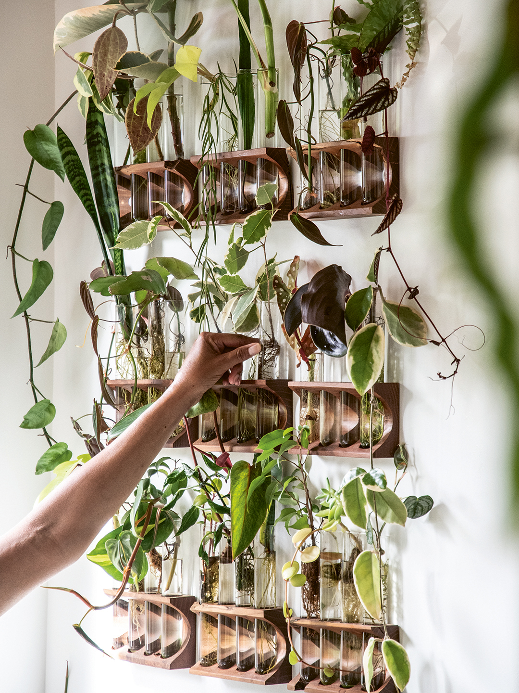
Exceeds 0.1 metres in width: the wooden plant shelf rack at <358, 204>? yes
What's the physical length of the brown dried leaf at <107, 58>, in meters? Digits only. 0.11
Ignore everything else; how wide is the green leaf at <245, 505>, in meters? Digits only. 0.05
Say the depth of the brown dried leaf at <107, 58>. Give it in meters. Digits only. 1.42
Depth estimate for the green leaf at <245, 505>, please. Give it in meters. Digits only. 1.39
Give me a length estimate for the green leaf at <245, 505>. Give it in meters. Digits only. 0.13
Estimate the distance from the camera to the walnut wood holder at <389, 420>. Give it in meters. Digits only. 1.42
